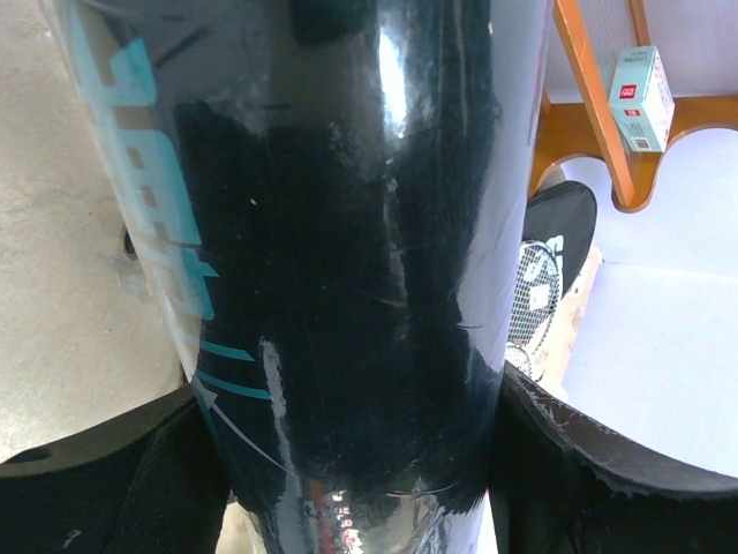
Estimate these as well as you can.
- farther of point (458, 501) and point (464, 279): Point (458, 501).
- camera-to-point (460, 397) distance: 8.9 cm.
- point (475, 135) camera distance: 6.5 cm.
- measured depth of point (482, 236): 7.5 cm.
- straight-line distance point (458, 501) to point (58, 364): 26.5 cm.
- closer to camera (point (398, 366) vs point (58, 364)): Point (398, 366).
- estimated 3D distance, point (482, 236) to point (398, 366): 2.4 cm.
